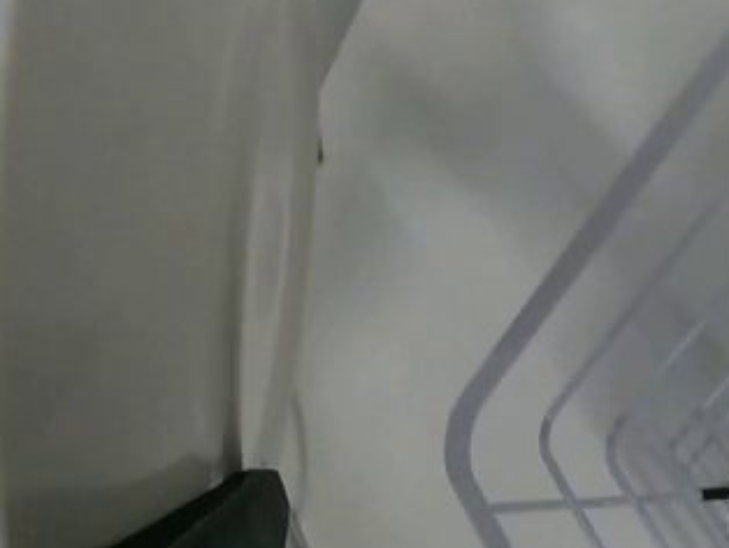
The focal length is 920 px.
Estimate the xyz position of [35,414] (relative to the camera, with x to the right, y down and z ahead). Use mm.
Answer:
(-35, 15, 104)

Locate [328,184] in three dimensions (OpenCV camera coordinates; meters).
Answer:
(-0.023, -0.061, 0.659)

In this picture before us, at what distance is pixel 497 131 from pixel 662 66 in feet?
0.375

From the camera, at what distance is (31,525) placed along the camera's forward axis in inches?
4.07

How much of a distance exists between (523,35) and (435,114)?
0.080m

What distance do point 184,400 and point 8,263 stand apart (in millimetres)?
33

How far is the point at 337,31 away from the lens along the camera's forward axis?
0.740 metres

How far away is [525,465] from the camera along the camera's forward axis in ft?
1.403

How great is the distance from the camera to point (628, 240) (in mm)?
404

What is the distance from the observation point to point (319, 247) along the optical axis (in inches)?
25.60

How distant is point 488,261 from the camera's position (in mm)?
485

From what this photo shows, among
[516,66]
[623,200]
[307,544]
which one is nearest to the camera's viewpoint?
[623,200]

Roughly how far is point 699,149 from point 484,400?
165mm

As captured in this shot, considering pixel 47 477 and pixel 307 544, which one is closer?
pixel 47 477

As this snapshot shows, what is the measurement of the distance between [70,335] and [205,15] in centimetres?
5.0

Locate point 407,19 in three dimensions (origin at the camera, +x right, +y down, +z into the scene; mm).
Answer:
(30, -163, 612)

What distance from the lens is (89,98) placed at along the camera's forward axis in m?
0.112

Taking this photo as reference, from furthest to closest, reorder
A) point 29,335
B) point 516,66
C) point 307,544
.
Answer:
point 307,544 > point 516,66 > point 29,335

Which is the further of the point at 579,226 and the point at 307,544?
the point at 307,544

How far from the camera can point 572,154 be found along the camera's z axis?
17.65 inches

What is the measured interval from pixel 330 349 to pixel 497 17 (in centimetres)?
23.2

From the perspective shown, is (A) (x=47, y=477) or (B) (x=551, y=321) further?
(B) (x=551, y=321)

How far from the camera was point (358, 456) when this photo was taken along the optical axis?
21.86 inches
